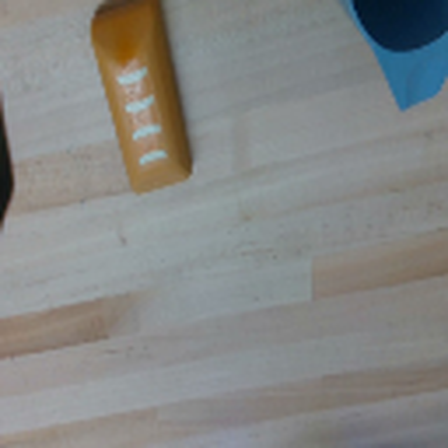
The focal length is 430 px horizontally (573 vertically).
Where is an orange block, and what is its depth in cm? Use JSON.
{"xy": [141, 92], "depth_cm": 29.6}
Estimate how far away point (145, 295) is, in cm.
39.2
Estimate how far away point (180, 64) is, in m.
0.32
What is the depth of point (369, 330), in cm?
41.2
